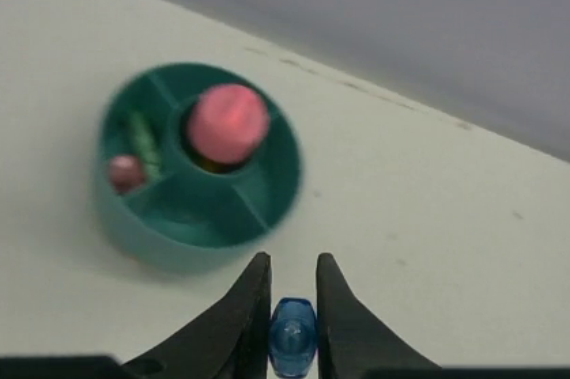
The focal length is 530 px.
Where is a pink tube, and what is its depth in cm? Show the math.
Position in the image: (227, 124)
Edge pixels: (207, 159), (248, 89)
Span in pixels = sqrt((248 - 207)^2 + (159 - 89)^2) = 81 px
True span: about 5.3 cm
Distance = focal length * true span / span in pixels = 530 * 5.3 / 81 = 34.7 cm
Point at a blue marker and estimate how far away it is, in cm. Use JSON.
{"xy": [293, 338], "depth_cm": 12.1}
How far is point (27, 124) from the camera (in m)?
0.424
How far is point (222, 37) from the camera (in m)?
0.541
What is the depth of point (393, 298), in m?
0.512
